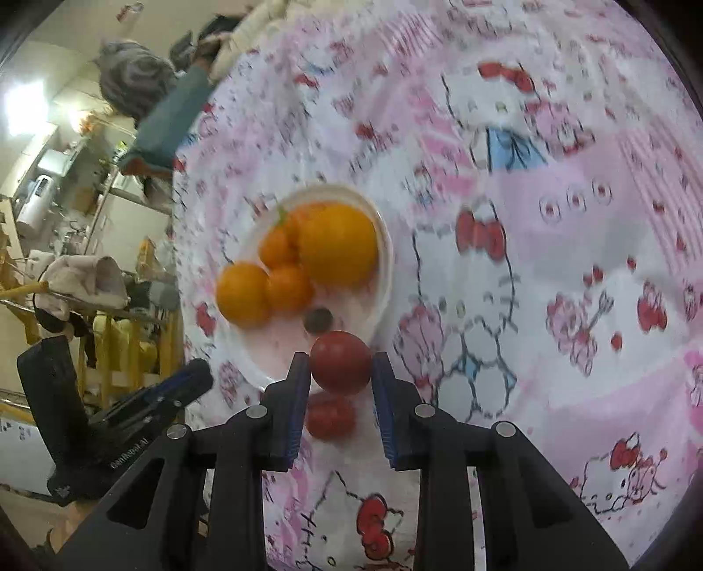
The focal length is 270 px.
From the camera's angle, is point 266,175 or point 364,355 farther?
point 266,175

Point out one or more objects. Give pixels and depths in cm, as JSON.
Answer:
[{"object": "red cherry tomato", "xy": [340, 362], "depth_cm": 11.6}]

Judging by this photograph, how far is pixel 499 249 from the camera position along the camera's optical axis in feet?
0.460

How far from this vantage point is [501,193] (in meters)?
0.140

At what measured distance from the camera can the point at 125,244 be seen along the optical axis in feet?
6.098

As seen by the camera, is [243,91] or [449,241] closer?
[449,241]

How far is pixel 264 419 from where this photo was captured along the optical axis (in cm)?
7.6

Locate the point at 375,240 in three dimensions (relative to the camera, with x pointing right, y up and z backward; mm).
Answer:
(25, 37, -189)

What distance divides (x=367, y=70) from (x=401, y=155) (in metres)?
0.166

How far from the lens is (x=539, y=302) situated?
0.133 meters

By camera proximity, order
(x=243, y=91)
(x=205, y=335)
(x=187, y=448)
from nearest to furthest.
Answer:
(x=187, y=448) < (x=205, y=335) < (x=243, y=91)

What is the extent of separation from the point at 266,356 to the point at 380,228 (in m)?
0.159

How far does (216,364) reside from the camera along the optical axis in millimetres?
291

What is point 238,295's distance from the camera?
0.233m

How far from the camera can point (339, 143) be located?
0.261 metres

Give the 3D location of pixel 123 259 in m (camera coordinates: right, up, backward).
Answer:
(-1.939, 0.298, -1.839)

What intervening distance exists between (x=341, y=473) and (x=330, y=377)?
4.80 inches

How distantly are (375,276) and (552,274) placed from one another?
0.409 feet
